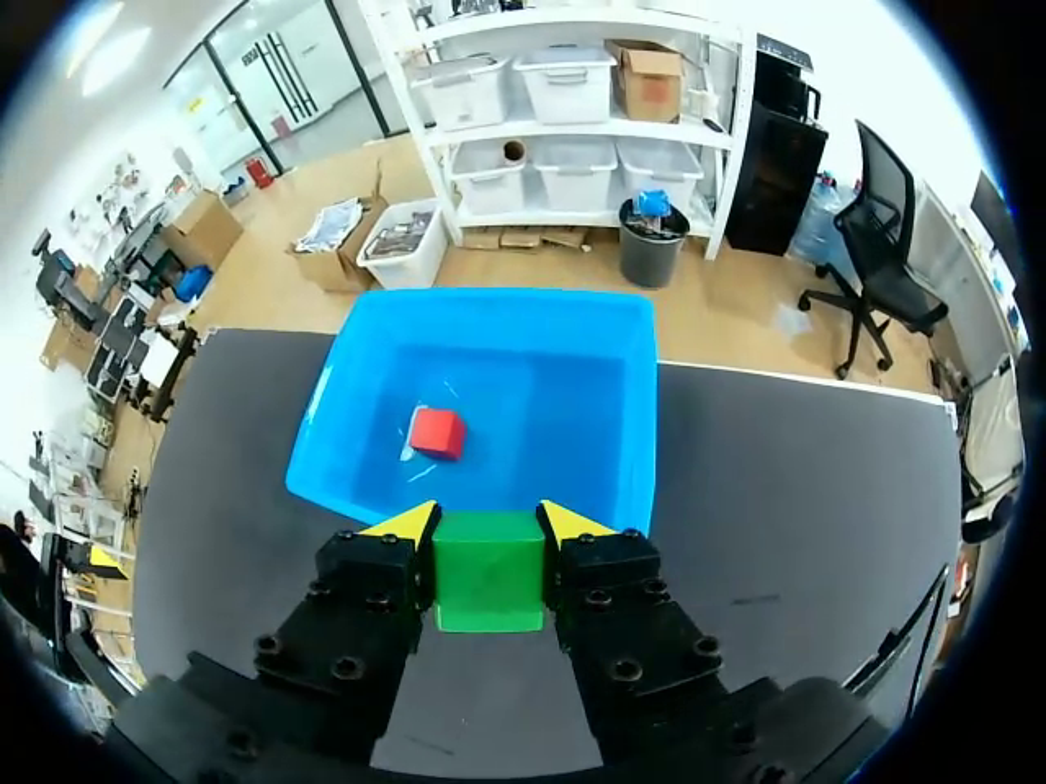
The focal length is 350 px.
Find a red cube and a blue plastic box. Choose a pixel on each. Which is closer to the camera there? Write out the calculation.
Red cube: at (437, 433), depth ~ 23.2 cm
Blue plastic box: at (546, 374), depth ~ 27.0 cm
Compare the depths: 23.2 < 27.0
Answer: red cube
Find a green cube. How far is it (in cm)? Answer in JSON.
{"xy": [487, 551], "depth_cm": 8.6}
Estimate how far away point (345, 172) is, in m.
2.198
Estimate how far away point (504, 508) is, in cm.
23.0
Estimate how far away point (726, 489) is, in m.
0.203
